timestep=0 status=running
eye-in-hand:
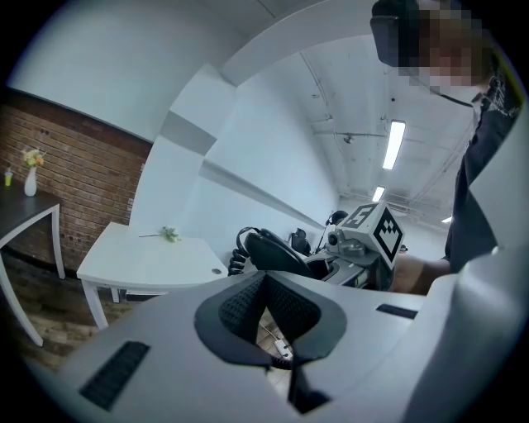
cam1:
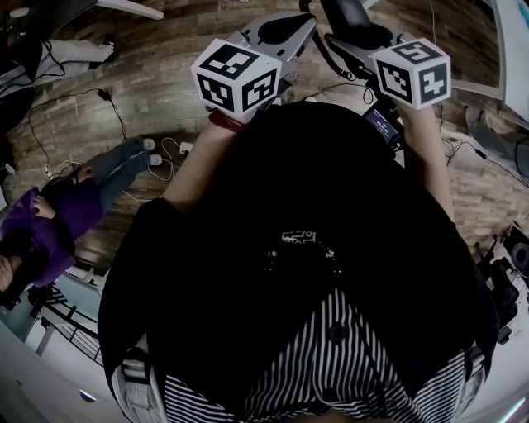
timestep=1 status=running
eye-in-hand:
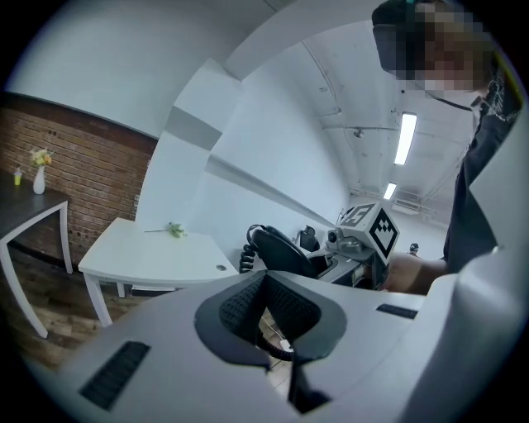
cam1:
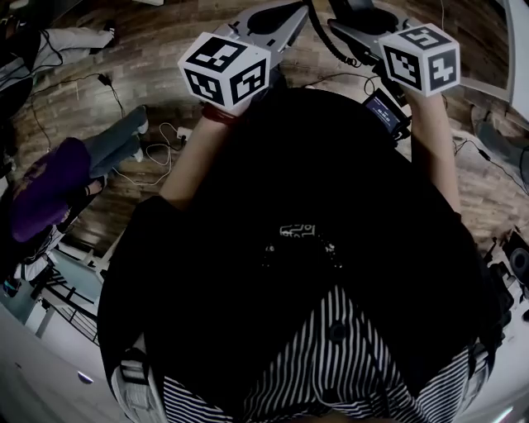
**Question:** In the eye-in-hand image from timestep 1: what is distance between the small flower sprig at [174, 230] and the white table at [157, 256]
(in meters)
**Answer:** 0.330m

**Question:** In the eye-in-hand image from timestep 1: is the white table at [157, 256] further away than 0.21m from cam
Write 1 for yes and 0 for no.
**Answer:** 1

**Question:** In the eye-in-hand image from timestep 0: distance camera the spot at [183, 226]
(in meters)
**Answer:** Somewhere near 0.933m.

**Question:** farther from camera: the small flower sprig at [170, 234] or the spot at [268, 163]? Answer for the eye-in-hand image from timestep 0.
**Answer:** The more distant is the spot at [268, 163].

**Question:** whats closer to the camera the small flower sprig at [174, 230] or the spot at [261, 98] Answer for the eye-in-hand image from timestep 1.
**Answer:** It looks like the small flower sprig at [174, 230] is nearer.

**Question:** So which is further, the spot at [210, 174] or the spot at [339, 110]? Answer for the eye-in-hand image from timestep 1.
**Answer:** The farther one is the spot at [339, 110].

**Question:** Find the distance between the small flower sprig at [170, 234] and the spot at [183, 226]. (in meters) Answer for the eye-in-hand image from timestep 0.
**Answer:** Straight line: 0.153m.

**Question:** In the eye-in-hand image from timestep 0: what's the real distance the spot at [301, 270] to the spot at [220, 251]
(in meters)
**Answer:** My estimate is 1.320m.

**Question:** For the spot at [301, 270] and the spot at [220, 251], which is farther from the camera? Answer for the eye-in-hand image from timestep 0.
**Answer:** The spot at [220, 251] is further.

